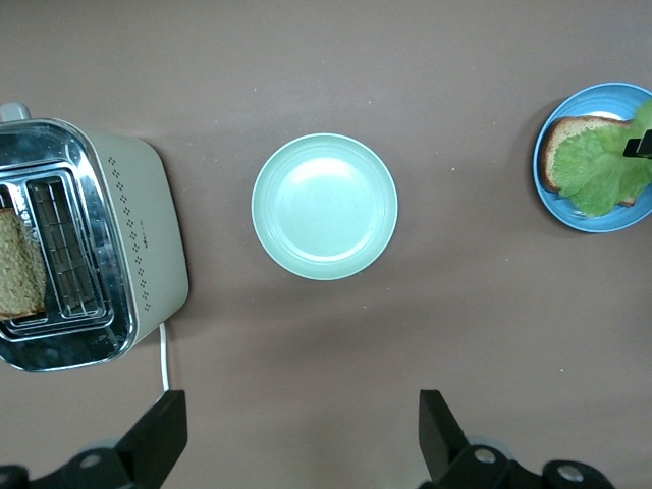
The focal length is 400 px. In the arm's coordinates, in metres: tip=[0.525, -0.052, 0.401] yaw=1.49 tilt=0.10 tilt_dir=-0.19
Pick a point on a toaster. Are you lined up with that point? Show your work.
Toaster: pixel (89, 194)
Going straight down, the gripper lands at: (325, 239)
Error right in the image ≈ -0.222 m
Error up in the image ≈ 0.078 m
Image right, in the arm's axes = (cos(yaw), sin(yaw)) = (cos(1.49), sin(1.49)) = (0.081, 0.997)
Image up, in the arm's axes = (-sin(yaw), cos(yaw)) = (-0.997, 0.081)
Move = error right × image right + error up × image up = -0.222 × (0.081, 0.997) + 0.078 × (-0.997, 0.081) = (-0.096, -0.215) m
New position = tip + move = (0.525, -0.052) + (-0.096, -0.215) = (0.429, -0.267) m
Length of the move = √((-0.096)² + (-0.215)²) = 0.235 m
Lined up (within 0.02 m)? 0.235 ≥ 0.02, so no
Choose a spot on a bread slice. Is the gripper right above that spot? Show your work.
Bread slice: pixel (21, 260)
Going straight down, the gripper lands at: (325, 239)
Error right in the image ≈ -0.296 m
Error up in the image ≈ 0.014 m (as if seen from straight overhead; perspective puts the point's pixel below the landing spot)
Image right, in the arm's axes = (cos(yaw), sin(yaw)) = (cos(1.49), sin(1.49)) = (0.081, 0.997)
Image up, in the arm's axes = (-sin(yaw), cos(yaw)) = (-0.997, 0.081)
Move = error right × image right + error up × image up = -0.296 × (0.081, 0.997) + 0.014 × (-0.997, 0.081) = (-0.038, -0.294) m
New position = tip + move = (0.525, -0.052) + (-0.038, -0.294) = (0.487, -0.346) m
Length of the move = √((-0.038)² + (-0.294)²) = 0.296 m
Lined up (within 0.02 m)? 0.296 ≥ 0.02, so no
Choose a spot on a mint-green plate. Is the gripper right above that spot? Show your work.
Mint-green plate: pixel (324, 203)
Going straight down, the gripper lands at: (325, 239)
Error right in the image ≈ 0.000 m
Error up in the image ≈ 0.051 m
Image right, in the arm's axes = (cos(yaw), sin(yaw)) = (cos(1.49), sin(1.49)) = (0.081, 0.997)
Image up, in the arm's axes = (-sin(yaw), cos(yaw)) = (-0.997, 0.081)
Move = error right × image right + error up × image up = 0.000 × (0.081, 0.997) + 0.051 × (-0.997, 0.081) = (-0.051, 0.004) m
New position = tip + move = (0.525, -0.052) + (-0.051, 0.004) = (0.474, -0.048) m
Length of the move = √((-0.051)² + 0.004²) = 0.051 m
Lined up (within 0.02 m)? 0.051 ≥ 0.02, so no
